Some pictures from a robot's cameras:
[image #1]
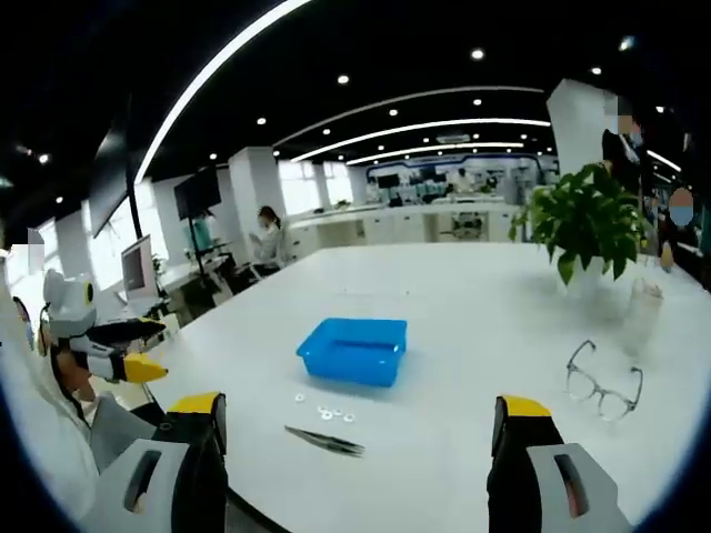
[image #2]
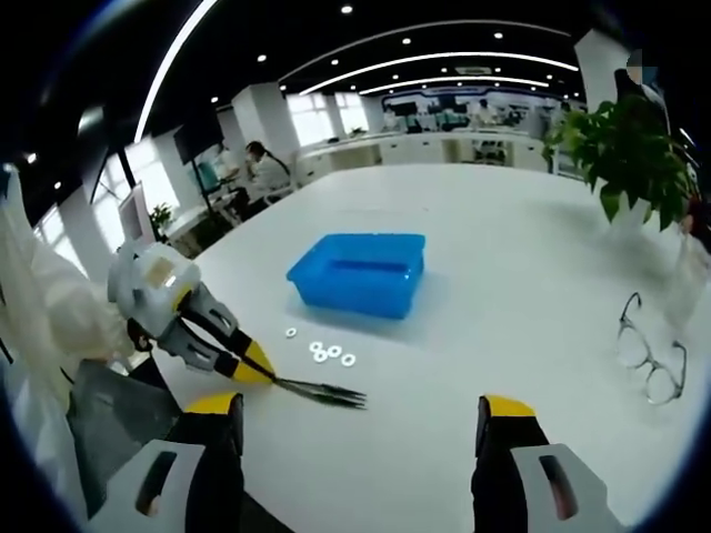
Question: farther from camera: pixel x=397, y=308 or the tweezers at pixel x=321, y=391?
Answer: pixel x=397, y=308

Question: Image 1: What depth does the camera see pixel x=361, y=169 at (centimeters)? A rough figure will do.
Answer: 571 cm

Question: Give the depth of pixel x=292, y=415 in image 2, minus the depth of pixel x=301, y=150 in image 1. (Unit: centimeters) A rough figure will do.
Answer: -476 cm

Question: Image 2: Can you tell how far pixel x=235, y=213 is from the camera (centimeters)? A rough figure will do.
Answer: 210 cm

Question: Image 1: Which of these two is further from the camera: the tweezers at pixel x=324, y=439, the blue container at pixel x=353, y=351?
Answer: the blue container

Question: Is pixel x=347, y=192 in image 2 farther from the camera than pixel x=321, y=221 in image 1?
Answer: no

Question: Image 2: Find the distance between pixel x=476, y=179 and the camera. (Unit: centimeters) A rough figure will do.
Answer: 65 cm

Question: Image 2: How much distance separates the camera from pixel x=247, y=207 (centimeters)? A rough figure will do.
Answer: 216 cm

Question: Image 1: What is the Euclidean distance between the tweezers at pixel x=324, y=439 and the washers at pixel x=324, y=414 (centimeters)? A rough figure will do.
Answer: 5 cm

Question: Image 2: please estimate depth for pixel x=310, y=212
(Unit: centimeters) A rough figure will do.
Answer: 68 cm

